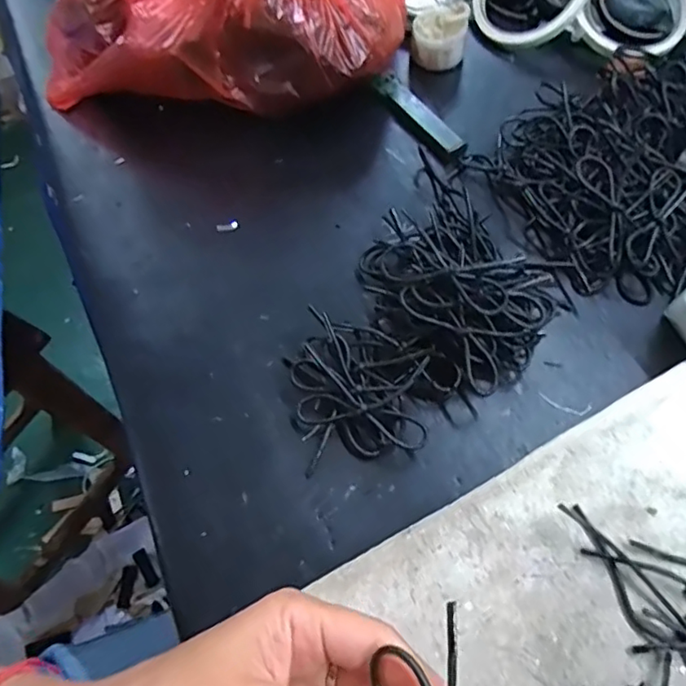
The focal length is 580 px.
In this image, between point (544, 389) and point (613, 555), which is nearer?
point (613, 555)

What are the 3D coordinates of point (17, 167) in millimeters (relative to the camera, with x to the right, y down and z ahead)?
(-764, -412, 1401)

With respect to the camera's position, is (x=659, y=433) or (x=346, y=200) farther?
(x=346, y=200)

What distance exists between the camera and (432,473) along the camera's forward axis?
0.313 metres

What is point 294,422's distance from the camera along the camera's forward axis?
0.326 m

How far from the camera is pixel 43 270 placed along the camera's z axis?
124.8cm

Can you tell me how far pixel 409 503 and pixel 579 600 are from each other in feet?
0.302

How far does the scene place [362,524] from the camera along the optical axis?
11.91 inches

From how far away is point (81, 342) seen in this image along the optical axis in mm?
1164

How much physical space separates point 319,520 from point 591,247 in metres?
0.235

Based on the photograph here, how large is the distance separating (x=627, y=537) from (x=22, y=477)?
1.062m

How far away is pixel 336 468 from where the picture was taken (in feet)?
1.038

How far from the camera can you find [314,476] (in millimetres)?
314

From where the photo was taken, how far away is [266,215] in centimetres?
40.3

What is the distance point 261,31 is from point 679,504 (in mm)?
367

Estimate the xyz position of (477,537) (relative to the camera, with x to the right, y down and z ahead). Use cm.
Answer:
(6.4, 9.2, 27.3)

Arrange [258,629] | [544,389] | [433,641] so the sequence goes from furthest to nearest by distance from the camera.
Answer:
[544,389]
[433,641]
[258,629]

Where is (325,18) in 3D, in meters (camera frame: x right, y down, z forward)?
(-0.011, -0.210, 0.381)

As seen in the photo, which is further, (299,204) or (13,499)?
(13,499)

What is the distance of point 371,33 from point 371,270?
0.157m

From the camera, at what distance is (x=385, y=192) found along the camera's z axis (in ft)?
1.344

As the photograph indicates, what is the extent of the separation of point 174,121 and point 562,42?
1.043 ft

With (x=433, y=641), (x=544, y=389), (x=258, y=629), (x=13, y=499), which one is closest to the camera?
(x=258, y=629)
